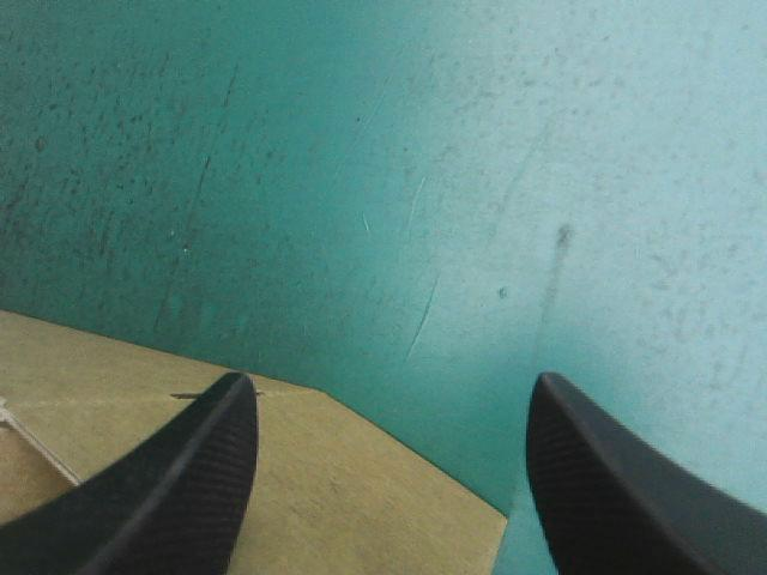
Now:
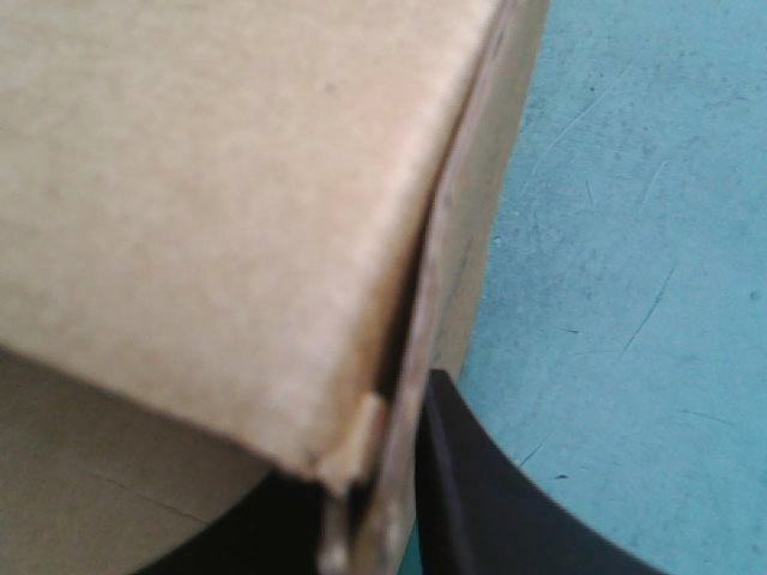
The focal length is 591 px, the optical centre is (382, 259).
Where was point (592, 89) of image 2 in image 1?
[358, 119]
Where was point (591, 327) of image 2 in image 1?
[377, 347]
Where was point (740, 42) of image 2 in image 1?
[484, 30]
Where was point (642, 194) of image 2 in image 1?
[407, 216]
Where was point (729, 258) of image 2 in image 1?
[481, 260]
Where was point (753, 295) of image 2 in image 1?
[501, 291]
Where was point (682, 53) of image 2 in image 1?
[432, 59]
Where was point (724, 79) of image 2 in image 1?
[470, 77]
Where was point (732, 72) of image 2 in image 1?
[478, 67]
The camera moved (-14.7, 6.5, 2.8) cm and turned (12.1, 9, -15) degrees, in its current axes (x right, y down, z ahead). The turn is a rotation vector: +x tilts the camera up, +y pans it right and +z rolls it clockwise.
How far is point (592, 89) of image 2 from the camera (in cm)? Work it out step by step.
Match in image 1: (358, 119)
Lens distortion: small
Without the rotation = (358, 119) rotated by (-12.1, -9, 15) degrees = (287, 231)
Parallax in x = 287 - 592 = -305 px
Pixels from centre = 287 - 382 = -95 px
Depth = (focal length * move right - pixels from centre * move ahead) / parallax = (591 * (-14.7) - (-95) * 2.8) / (-305) = (-8687.7 - (-266)) / (-305) = -8421.7 / (-305) = 27.6 cm
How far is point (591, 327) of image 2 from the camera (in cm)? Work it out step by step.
Match in image 1: (377, 347)
Lens distortion: small
Without the rotation = (377, 347) rotated by (-12.1, -9, 15) degrees = (239, 465)
Parallax in x = 239 - 591 = -352 px
Pixels from centre = 239 - 382 = -143 px
Depth = (focal length * move right - pixels from centre * move ahead) / parallax = (591 * (-14.7) - (-143) * 2.8) / (-352) = (-8687.7 - (-400.4)) / (-352) = -8287.3 / (-352) = 23.5 cm
